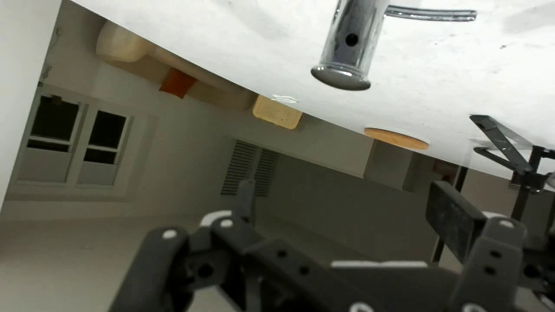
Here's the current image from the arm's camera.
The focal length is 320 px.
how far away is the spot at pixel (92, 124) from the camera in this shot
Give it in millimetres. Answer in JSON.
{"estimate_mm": 5183}

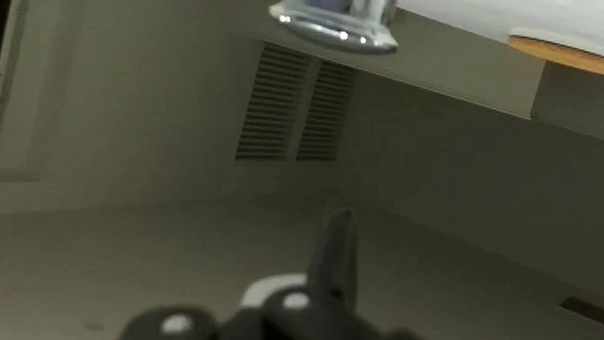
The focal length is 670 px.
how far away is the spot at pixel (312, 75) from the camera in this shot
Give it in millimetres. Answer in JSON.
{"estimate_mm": 7719}

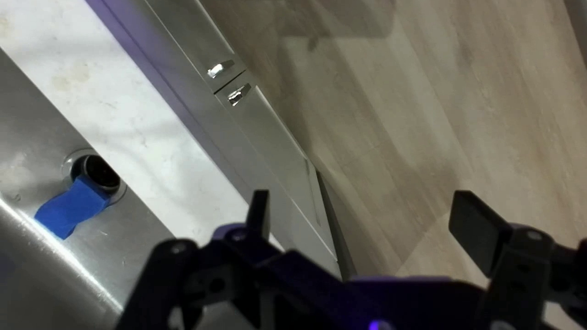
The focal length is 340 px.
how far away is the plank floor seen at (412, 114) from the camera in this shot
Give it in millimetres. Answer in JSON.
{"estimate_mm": 1299}

